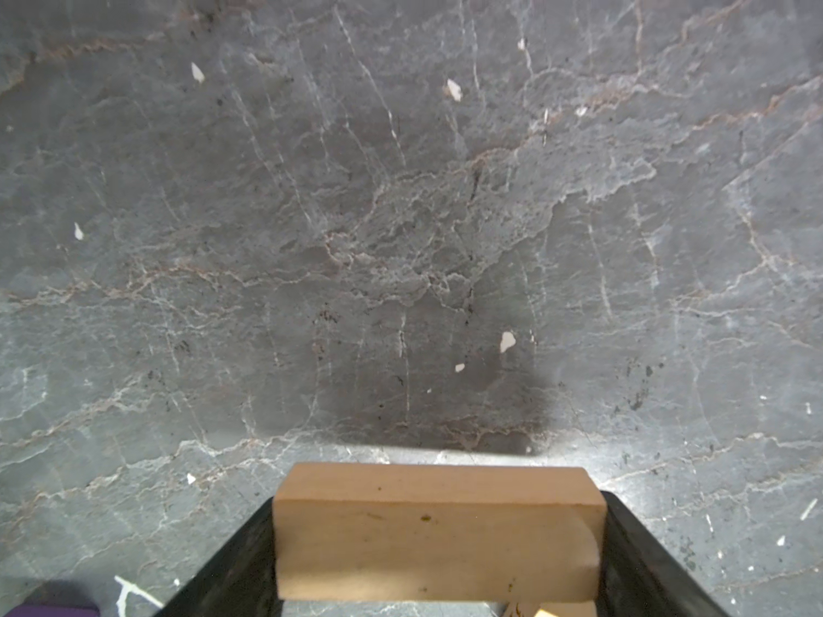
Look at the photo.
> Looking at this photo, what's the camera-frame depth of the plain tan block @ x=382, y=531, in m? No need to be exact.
0.08 m
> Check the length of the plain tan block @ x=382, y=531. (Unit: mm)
75 mm
